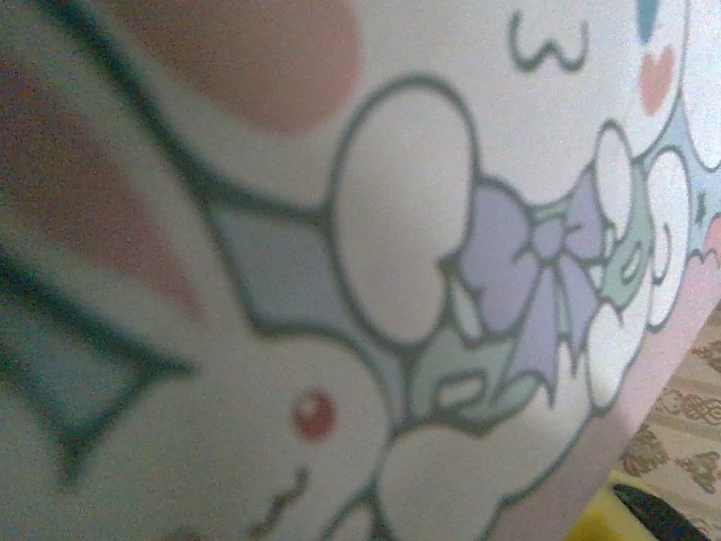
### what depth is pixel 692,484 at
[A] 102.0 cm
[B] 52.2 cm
B

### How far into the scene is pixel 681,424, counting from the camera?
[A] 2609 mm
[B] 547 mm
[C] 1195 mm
B

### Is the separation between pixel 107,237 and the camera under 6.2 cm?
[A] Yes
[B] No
A

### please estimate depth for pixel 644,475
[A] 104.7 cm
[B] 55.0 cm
B

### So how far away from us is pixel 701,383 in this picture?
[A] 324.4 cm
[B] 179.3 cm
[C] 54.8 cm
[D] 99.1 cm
C

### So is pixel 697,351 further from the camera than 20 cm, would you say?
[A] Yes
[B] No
A

